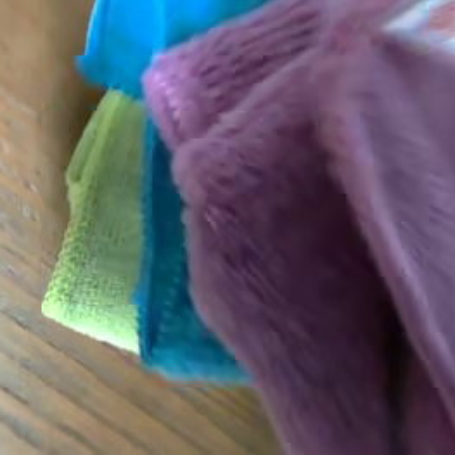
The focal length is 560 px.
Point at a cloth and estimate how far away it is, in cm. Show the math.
Position in the image: (94, 281)
Edges: (89, 334), (101, 100)
Size in the image = √((101 − 89)² + (334 − 100)²) = 234 px
Physical size ≈ 6.9 cm
Distance from the camera = focal length × physical size / size in the image = 560 × 6.9 / 234 = 16.5 cm
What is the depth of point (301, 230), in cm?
10.2
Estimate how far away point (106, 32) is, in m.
0.142
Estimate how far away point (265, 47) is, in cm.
11.9
